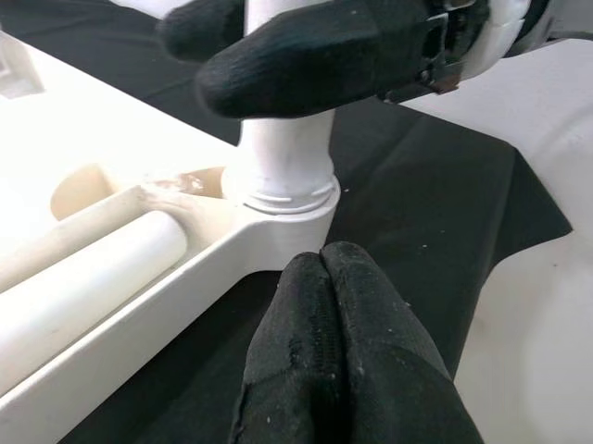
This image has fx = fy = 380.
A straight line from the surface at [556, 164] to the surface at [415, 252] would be 21.9 cm long.
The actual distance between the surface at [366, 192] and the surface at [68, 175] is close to 19.2 cm.
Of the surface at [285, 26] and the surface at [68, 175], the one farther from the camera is the surface at [68, 175].
